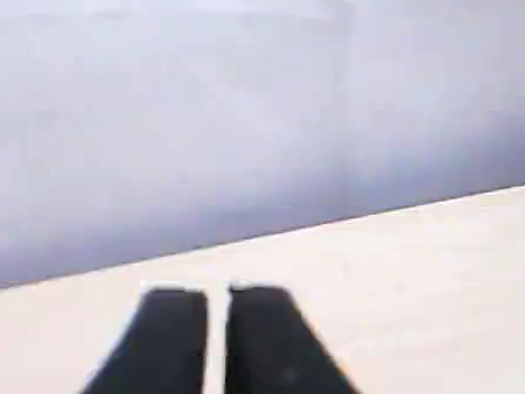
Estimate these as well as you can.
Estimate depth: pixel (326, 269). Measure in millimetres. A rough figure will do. approx. 660 mm
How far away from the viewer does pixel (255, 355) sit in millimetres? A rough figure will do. approx. 99 mm
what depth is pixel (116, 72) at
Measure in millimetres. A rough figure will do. approx. 689 mm
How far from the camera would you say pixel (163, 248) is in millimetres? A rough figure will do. approx. 739 mm
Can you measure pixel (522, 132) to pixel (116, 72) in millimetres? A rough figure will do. approx. 276 mm
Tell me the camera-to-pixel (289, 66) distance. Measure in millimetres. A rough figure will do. approx. 696 mm
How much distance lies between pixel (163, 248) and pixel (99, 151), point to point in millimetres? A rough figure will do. approx. 84 mm
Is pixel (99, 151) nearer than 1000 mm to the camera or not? yep
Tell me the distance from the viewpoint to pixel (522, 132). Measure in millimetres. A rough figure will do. approx. 723 mm
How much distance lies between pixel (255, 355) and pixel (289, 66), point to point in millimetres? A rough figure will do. approx. 606 mm
